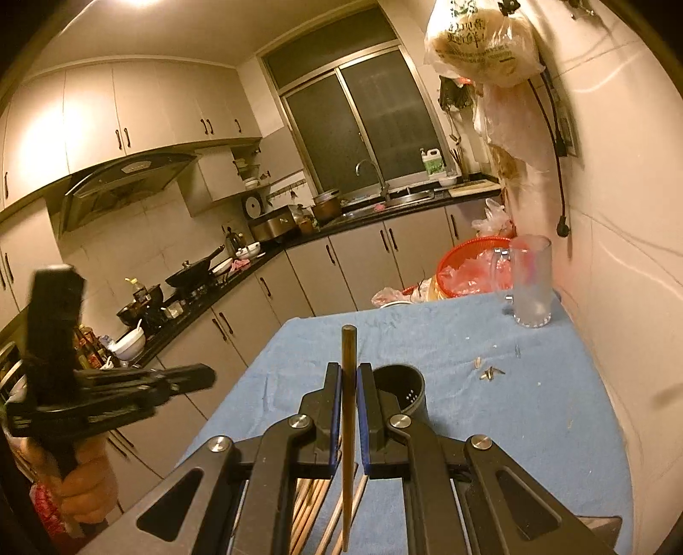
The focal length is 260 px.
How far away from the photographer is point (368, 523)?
0.217m

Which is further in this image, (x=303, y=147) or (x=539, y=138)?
(x=303, y=147)

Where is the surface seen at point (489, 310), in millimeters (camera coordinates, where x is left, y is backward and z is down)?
(-291, -476, 17)

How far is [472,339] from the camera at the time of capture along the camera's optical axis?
1.407 ft

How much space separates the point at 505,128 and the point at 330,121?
1759 millimetres

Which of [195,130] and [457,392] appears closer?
[457,392]

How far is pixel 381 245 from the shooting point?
1.535 meters

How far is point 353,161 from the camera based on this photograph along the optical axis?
1.893m

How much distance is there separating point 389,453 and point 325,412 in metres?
0.028

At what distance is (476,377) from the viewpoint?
0.353 m

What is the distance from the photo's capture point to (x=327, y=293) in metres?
1.858

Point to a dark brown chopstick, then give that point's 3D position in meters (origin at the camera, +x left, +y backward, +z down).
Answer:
(348, 341), at (-0.001, -0.115, 0.017)

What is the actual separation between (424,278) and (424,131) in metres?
1.149

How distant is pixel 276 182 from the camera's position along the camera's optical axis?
2069 mm

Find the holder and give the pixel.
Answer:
(400, 389)

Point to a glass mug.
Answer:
[532, 282]

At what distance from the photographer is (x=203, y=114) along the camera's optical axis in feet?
4.194

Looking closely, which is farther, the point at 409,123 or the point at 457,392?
the point at 409,123

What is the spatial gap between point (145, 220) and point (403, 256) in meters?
1.685

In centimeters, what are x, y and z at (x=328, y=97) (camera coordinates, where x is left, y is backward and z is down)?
(13.7, -163.7, -164.8)
